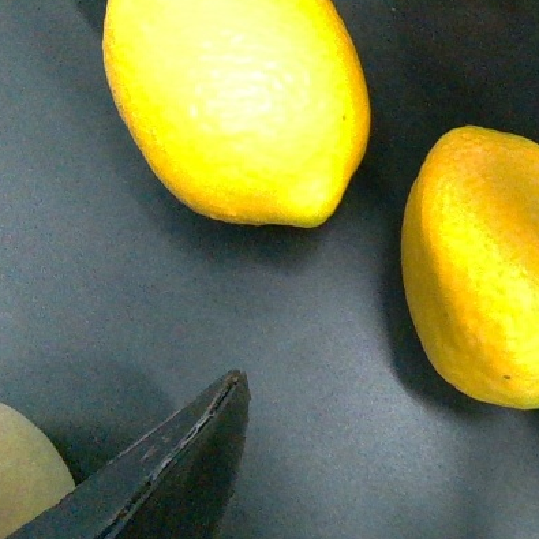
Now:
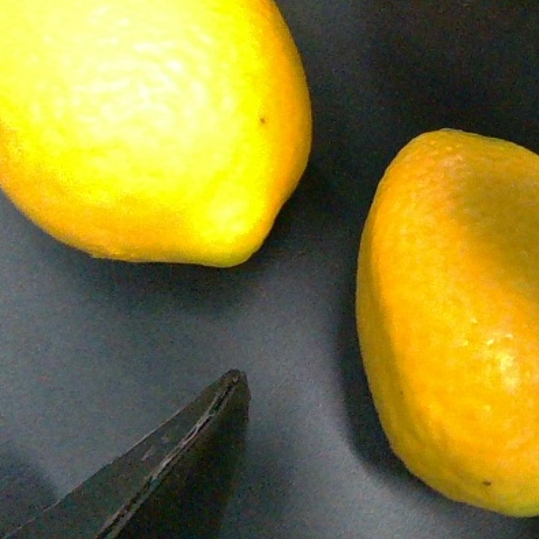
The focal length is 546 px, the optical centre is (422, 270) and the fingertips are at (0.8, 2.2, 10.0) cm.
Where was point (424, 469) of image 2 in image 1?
[459, 372]
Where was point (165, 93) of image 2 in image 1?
[281, 98]
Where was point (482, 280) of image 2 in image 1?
[505, 233]
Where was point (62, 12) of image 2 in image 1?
[212, 40]
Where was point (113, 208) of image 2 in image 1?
[238, 181]
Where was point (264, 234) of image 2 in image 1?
[337, 202]
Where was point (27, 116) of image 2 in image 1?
[187, 112]
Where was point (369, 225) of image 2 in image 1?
[415, 197]
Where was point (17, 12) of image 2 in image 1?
[180, 39]
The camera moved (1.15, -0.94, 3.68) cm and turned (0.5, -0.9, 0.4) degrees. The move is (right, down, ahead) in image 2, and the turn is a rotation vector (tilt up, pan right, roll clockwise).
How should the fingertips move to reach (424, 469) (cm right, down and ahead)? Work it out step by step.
Same point in image 1: (459, 372)
Lens distortion: small
With the camera's turn undone = (459, 372) rotated by (-0.5, 0.9, -0.4) degrees = (468, 377)
Parallax in y = 377 − 469 = -92 px
Pixels from centre = 377 − 270 = 107 px
Depth = (focal length × move down − pixels from centre × move ahead) ÷ parallax = (546 × (-0.94) − 107 × 3.68) ÷ (-92) = (-513.24 − 393.76) ÷ (-92) = -907 ÷ (-92) = 9.9 cm
Right of the camera = (x − centre x) × depth ÷ focal length = (424 − 422) × 9.9 ÷ 546 = 0.0 cm
Down from the camera = (y − centre y) × depth ÷ focal length = (469 − 270) × 9.9 ÷ 546 = 3.6 cm
Offset = (right, down, depth) − fingertips = (0.0, 3.6, 9.9) − (0.8, 2.2, 10.0) = (-0.8, 1.4, -0.1) cm
Between the fingers? maybe
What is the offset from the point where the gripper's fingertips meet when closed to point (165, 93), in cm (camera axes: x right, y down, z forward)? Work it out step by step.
Same point in image 1: (281, 98)
Lens distortion: small
With the camera's turn undone = (281, 98) rotated by (-0.5, 0.9, -0.4) degrees = (289, 105)
Parallax in x = 289 − 165 = 124 px
Pixels from centre = 289 − 422 = -133 px
Depth = (focal length × move right − pixels from centre × move ahead) ÷ parallax = (546 × 1.15 − (-133) × 3.68) ÷ 124 = (627.9 − (-489.44)) ÷ 124 = 1117.34 ÷ 124 = 9.0 cm
Right of the camera = (x − centre x) × depth ÷ focal length = (165 − 422) × 9.0 ÷ 546 = -4.2 cm
Down from the camera = (y − centre y) × depth ÷ focal length = (93 − 270) × 9.0 ÷ 546 = -2.9 cm
Offset = (right, down, depth) − fingertips = (-4.2, -2.9, 9.0) − (0.8, 2.2, 10.0) = (-5.0, -5.1, -1.0) cm
Between the fingers? no
